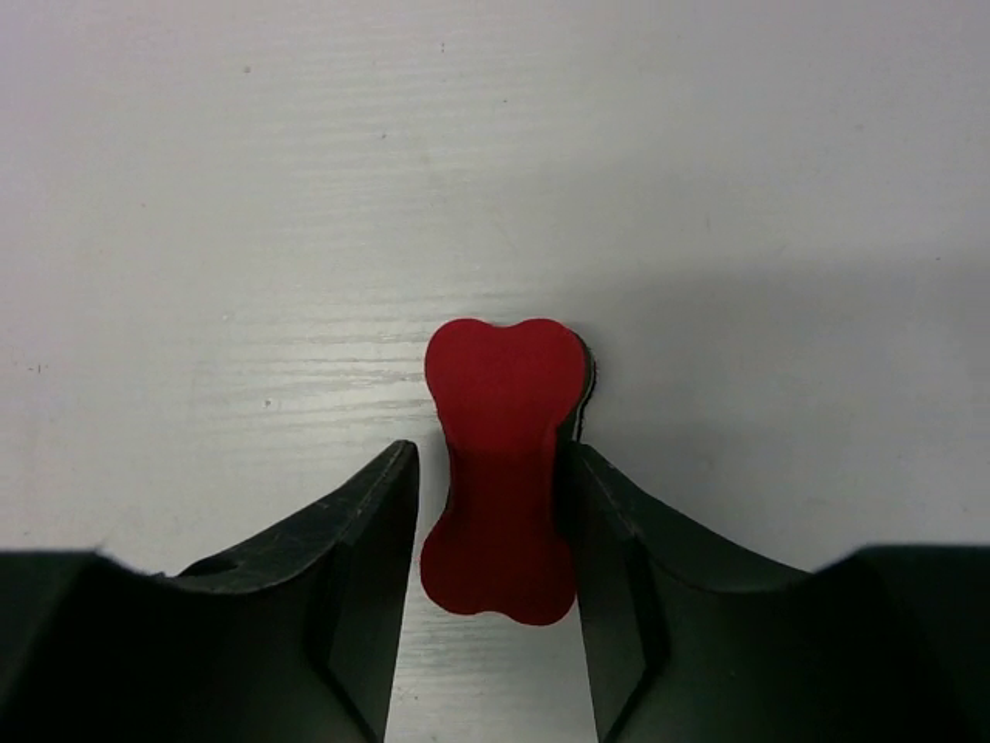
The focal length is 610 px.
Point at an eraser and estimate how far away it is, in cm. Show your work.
Location: (503, 404)
Edges: (505, 614), (509, 325)
Apparent span = √((509 − 505)² + (614 − 325)²) = 289 px
Real span ≈ 6.9 cm
Distance from the camera = focal length × real span / apparent span = 610 × 6.9 / 289 = 14.6 cm
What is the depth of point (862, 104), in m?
0.153
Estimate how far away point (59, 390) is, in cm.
17.8
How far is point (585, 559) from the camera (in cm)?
10.1
